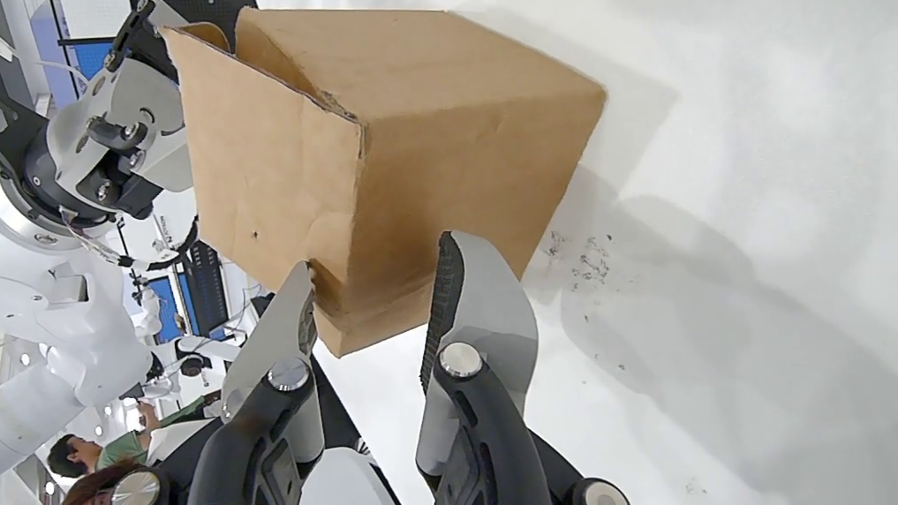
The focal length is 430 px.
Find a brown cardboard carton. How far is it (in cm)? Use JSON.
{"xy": [346, 138], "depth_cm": 8.4}
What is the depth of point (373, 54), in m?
0.106
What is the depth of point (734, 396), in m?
0.104
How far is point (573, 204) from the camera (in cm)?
13.5
